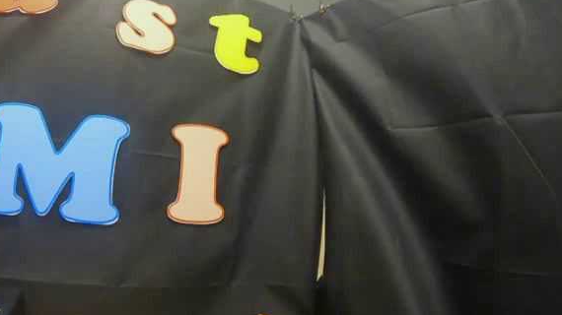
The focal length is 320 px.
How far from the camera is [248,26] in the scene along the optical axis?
105.5cm

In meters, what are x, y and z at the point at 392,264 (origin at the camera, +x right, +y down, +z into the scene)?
(0.315, 0.292, 0.757)

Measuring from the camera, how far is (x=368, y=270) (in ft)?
2.61

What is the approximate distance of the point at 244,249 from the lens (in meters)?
0.84

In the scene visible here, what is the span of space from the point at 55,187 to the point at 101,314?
1.206 ft

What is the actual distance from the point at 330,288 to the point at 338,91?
27.73 inches

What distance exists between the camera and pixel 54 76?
24.04 inches

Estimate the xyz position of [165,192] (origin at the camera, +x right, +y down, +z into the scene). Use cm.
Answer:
(-28.1, 9.7, 73.1)

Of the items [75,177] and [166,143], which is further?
[166,143]

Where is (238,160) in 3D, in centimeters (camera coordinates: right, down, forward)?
(-11.9, 1.1, 88.3)

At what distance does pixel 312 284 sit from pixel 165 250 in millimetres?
492

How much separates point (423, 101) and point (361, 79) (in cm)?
24.0

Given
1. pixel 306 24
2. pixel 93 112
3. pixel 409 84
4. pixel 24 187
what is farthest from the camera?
pixel 306 24

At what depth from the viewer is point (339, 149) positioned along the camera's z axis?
977mm

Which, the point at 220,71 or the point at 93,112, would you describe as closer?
the point at 93,112

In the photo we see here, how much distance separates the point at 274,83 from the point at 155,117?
44.4 centimetres

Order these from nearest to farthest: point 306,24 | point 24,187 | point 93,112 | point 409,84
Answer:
point 24,187 < point 93,112 < point 409,84 < point 306,24

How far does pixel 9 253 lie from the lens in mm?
469

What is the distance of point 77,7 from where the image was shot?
2.235ft

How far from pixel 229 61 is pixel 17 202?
75.6 cm

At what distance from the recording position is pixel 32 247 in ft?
1.66

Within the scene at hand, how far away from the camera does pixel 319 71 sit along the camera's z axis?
1.13 m
